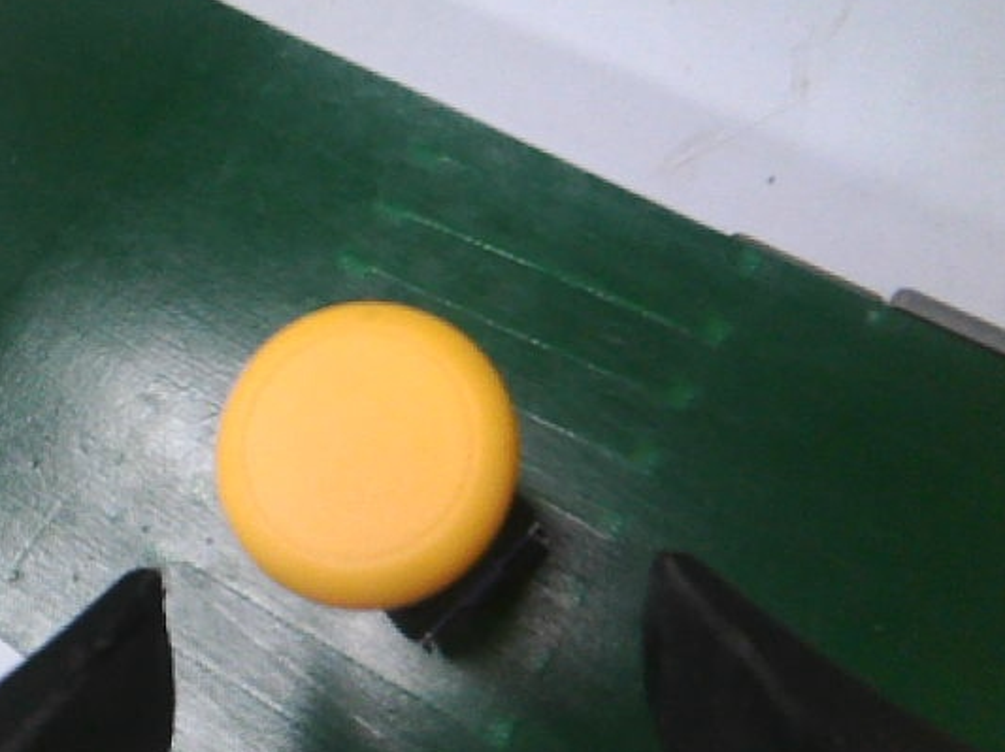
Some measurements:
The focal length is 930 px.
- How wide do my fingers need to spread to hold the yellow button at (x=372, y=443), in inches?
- about 1.6 inches
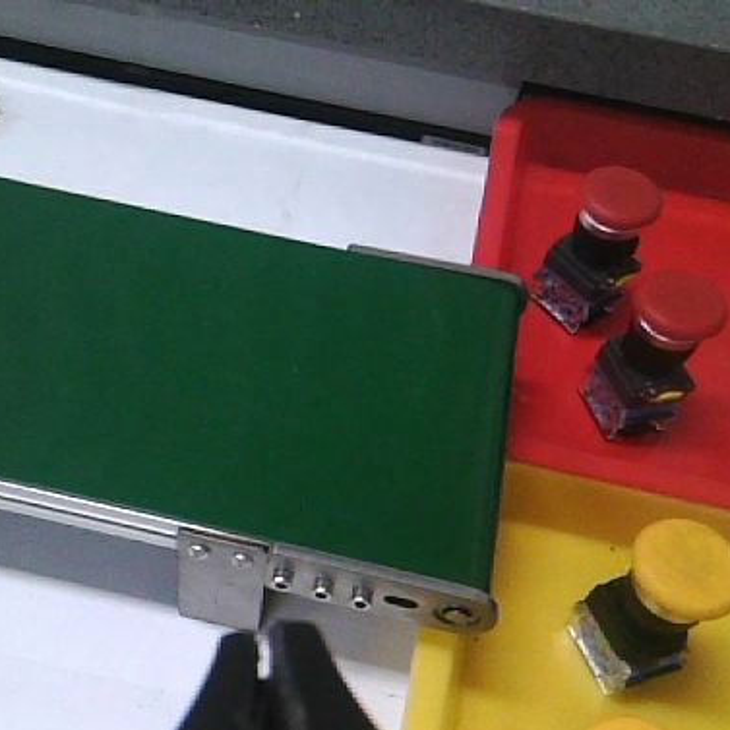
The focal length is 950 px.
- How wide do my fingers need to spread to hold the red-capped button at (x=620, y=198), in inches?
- about 1.4 inches
